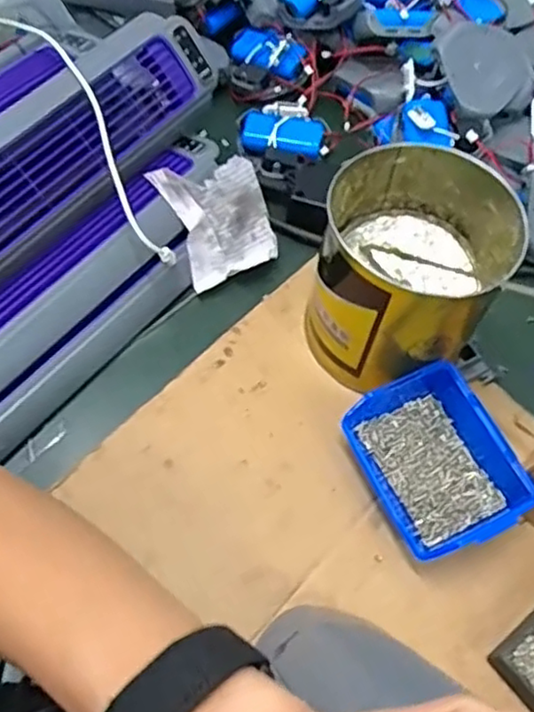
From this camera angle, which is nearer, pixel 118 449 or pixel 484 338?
pixel 118 449

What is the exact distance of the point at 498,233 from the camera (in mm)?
437

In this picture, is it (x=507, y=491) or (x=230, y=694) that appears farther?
(x=507, y=491)

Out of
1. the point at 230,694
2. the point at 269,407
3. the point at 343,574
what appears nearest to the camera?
the point at 230,694

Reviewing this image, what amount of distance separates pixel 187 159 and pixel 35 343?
179 mm

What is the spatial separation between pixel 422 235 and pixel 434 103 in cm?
15.6

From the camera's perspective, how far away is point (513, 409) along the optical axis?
47.9 cm

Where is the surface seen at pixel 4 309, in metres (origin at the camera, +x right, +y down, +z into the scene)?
(-0.172, -0.030, 0.438)

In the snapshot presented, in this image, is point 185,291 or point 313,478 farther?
point 185,291

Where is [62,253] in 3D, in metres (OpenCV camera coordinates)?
(-0.139, -0.069, 0.455)

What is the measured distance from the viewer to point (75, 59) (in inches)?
18.96

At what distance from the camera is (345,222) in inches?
18.48

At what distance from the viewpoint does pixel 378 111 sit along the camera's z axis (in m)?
0.574

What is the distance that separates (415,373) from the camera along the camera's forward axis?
1.422ft

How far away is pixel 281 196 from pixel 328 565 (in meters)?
0.294

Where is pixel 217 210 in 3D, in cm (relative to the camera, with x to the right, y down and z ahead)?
(-3.6, -10.6, 49.3)

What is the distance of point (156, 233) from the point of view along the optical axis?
48.4cm

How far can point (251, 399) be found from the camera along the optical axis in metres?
0.468

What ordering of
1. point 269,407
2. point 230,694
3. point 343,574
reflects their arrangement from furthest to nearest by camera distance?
point 269,407, point 343,574, point 230,694

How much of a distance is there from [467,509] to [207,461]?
17.2 cm

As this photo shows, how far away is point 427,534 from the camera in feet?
1.367

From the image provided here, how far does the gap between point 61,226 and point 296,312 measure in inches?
7.00

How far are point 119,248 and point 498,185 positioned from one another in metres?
0.256
